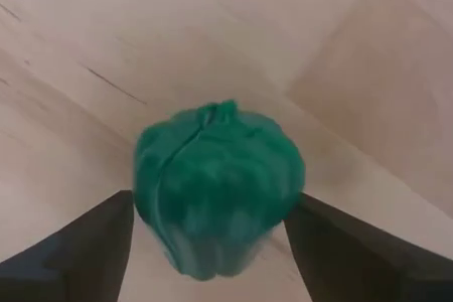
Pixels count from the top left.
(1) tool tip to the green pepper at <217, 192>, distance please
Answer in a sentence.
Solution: The Euclidean distance from the gripper fingertips to the green pepper at <217, 192> is 25 mm.
